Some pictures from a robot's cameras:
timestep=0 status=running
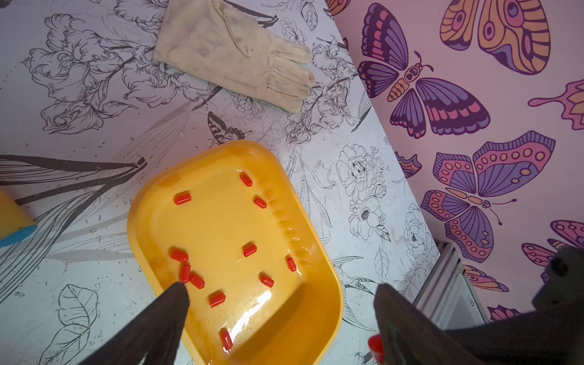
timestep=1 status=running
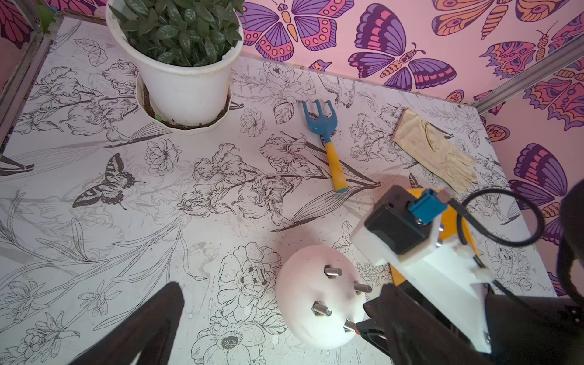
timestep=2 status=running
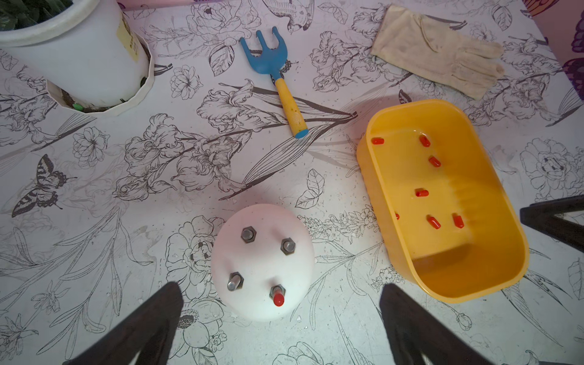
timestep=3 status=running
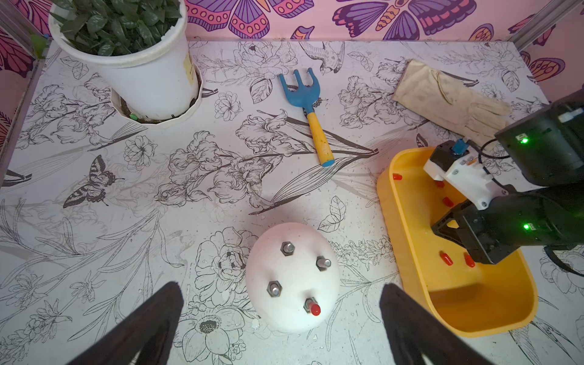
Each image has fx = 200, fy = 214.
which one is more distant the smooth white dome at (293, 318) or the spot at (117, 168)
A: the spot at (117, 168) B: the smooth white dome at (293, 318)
A: the spot at (117, 168)
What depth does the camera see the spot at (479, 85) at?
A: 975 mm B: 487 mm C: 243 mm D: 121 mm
B: 487 mm
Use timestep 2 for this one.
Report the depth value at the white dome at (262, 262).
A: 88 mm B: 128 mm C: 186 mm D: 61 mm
C: 186 mm
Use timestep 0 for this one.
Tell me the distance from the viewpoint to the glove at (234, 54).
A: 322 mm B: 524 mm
A: 322 mm
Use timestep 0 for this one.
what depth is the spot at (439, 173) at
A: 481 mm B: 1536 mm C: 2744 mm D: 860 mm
A: 481 mm
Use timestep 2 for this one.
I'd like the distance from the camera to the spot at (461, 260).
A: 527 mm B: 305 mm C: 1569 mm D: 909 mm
B: 305 mm
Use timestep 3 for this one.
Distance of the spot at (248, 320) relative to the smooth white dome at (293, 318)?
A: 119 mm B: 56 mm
A: 119 mm
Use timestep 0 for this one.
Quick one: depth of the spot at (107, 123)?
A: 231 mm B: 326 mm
A: 231 mm
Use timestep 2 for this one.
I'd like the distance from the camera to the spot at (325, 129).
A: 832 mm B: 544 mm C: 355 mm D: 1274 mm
C: 355 mm
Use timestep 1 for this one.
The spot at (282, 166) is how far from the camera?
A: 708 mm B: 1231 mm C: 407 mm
C: 407 mm
